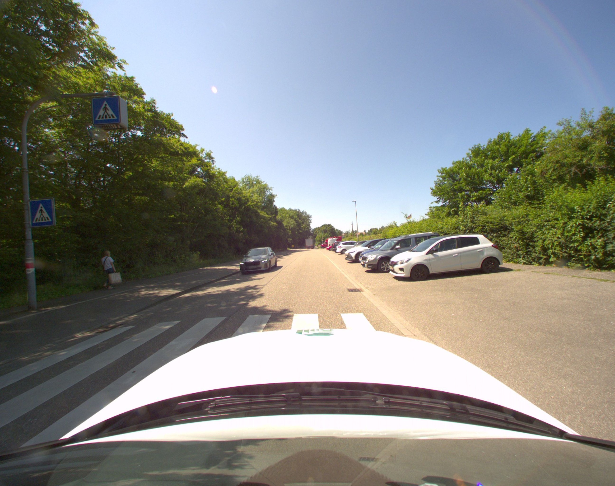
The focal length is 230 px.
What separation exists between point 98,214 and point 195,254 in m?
8.62

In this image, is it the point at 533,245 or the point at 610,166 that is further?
the point at 610,166

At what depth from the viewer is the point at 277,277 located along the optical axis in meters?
11.0

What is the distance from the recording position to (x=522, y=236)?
29.1 ft

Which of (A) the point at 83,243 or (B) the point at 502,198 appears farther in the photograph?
(B) the point at 502,198

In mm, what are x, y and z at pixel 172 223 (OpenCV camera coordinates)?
(-11957, -1566, 19778)

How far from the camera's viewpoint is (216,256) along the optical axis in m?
26.0

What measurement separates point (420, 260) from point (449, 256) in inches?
39.1

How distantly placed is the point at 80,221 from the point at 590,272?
1909 centimetres

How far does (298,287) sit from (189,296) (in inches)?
151

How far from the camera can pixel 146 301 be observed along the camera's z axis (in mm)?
7413

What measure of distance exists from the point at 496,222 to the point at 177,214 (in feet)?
68.1

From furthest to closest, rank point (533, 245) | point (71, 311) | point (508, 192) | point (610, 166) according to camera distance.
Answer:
point (508, 192) → point (610, 166) → point (533, 245) → point (71, 311)

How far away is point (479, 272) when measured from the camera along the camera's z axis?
8.50 metres

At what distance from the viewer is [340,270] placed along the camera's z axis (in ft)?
43.4

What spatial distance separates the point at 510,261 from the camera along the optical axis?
9445 millimetres

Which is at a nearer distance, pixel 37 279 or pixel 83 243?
pixel 37 279

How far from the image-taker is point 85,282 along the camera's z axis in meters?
9.67

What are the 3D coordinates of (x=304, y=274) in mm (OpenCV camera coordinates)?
(-400, 1656, 11838)

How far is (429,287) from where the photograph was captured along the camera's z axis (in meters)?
6.83

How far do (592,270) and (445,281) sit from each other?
387 cm

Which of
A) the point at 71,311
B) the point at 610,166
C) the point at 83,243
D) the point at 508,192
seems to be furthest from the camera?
the point at 508,192

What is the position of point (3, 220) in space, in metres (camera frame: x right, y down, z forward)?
(-10.82, -0.74, 8.08)
